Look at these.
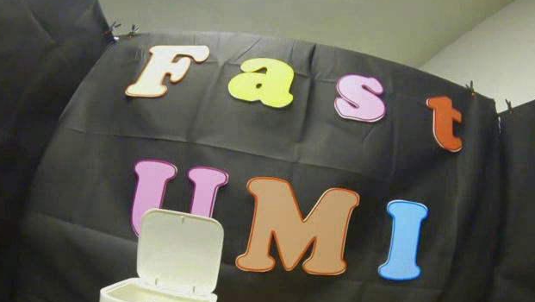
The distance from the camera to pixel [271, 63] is 97 cm.
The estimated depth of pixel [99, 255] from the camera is 66 cm.
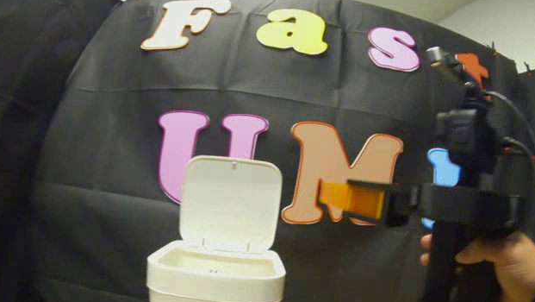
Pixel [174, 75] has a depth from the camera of 77 cm.
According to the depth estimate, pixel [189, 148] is 71 cm from the camera.
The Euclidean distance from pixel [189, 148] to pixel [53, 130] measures 50 cm.
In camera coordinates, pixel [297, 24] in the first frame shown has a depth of 198 cm.
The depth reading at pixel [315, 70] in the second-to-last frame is 96 cm.
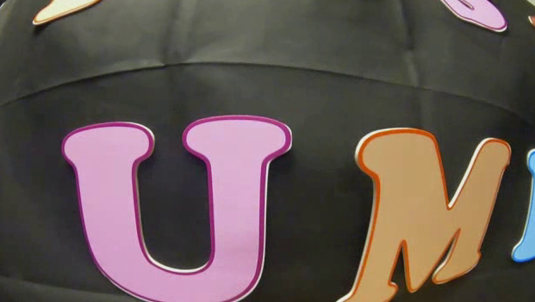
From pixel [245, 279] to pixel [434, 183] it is 29 cm.
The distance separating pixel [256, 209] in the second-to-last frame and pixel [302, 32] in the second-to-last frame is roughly 69 cm.
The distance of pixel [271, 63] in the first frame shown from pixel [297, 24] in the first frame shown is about 131 cm.
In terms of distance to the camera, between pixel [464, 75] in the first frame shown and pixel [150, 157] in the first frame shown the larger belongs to pixel [464, 75] in the first frame shown.
